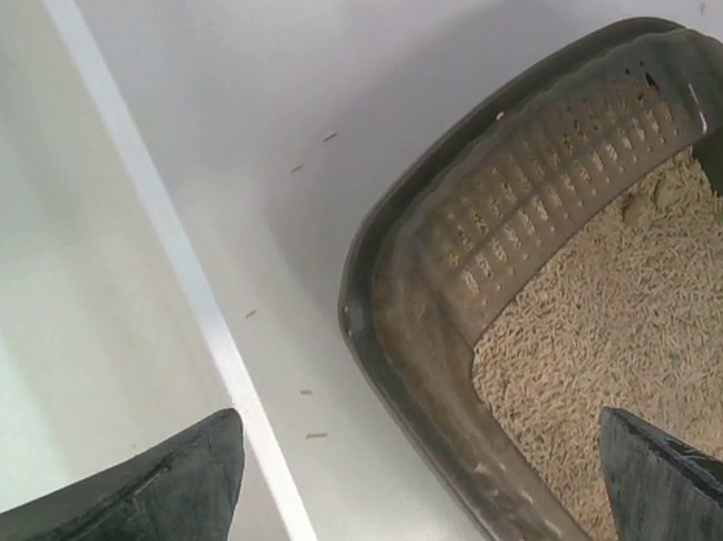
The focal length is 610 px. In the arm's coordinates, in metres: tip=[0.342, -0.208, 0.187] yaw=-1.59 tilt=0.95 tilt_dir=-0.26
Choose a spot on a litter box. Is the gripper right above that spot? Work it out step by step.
Litter box: at (646, 88)
Where the gripper would land: (318, 397)
Gap right in the picture: about 0.152 m
Gap up in the picture: about 0.153 m
Picture right, in the arm's axes = (cos(yaw), sin(yaw)) = (cos(-1.59), sin(-1.59)) = (-0.019, -1.000)
Picture up, in the arm's axes = (-sin(yaw), cos(yaw)) = (1.000, -0.019)
Move = gap right * picture right + gap up * picture up = 0.152 * (-0.019, -1.000) + 0.153 * (1.000, -0.019) = (0.150, -0.155) m
Goal = tip + move = (0.342, -0.208) + (0.150, -0.155) = (0.492, -0.363) m
Length of the move = sqrt(0.150^2 + (-0.155)^2) = 0.216 m
Lined up (within 0.02 m)? 0.216 >= 0.02, so no
